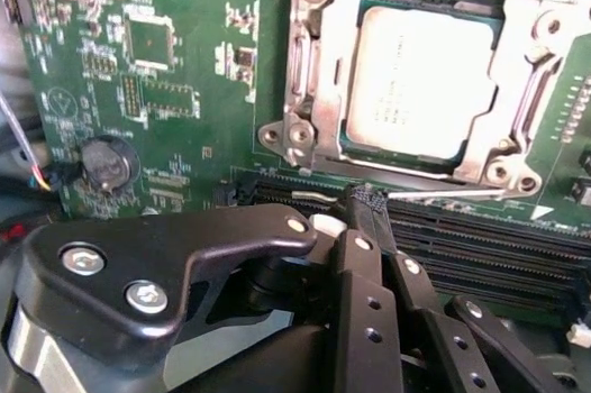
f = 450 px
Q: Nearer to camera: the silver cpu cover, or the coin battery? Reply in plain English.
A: The closer one is the silver cpu cover.
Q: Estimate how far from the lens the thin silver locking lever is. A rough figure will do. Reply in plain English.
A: The camera is 16 cm from the thin silver locking lever.
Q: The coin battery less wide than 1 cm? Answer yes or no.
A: No
